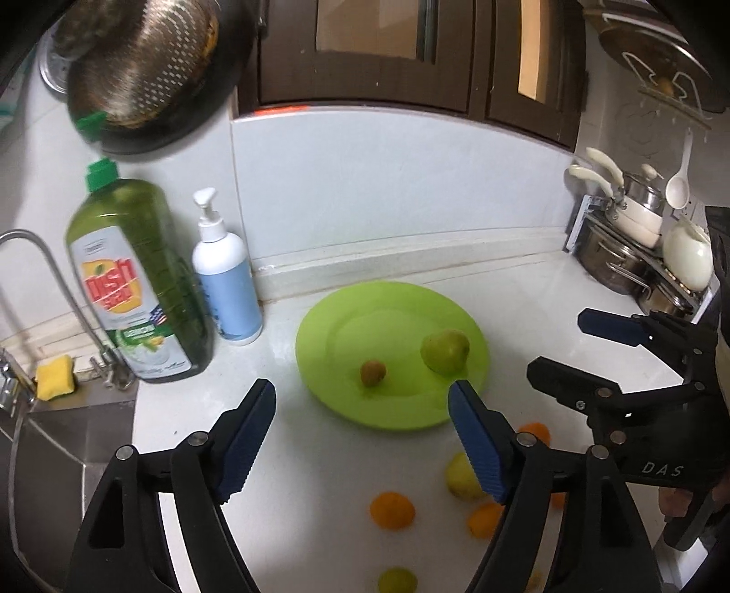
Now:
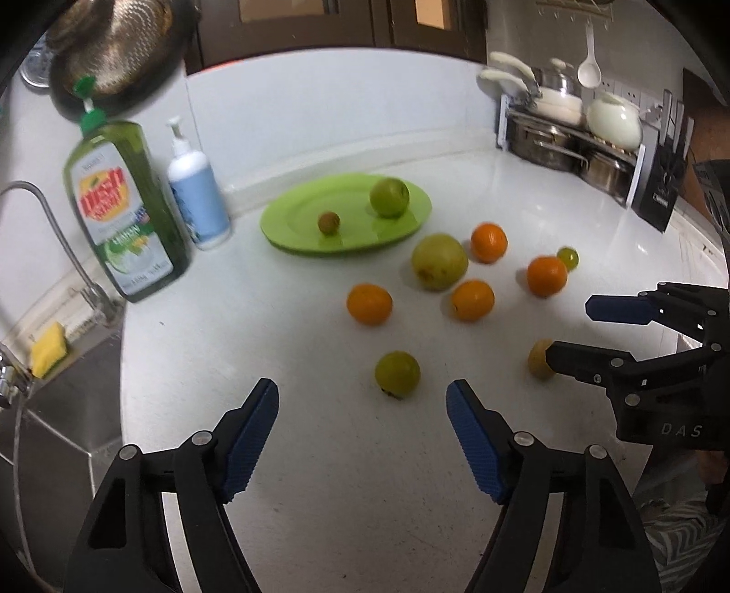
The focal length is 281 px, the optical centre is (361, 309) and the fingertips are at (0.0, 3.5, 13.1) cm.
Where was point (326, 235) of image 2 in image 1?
[368, 386]
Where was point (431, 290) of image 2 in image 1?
[458, 503]
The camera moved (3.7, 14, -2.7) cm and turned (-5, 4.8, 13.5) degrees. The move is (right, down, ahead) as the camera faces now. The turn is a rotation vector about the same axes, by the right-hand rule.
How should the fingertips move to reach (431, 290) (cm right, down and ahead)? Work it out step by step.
Match in image 1: (458, 503)
Lens distortion: too large to triangulate
Estimated depth ~ 25.0 cm
Right of the camera ~ 6.4 cm
Down from the camera ~ -1.7 cm
Offset = (right, down, depth) - fingertips = (6.4, -1.7, 25.0) - (0.0, 3.5, 13.1) = (6.4, -5.2, 11.9) cm
Would closing now pinch that exact spot? no
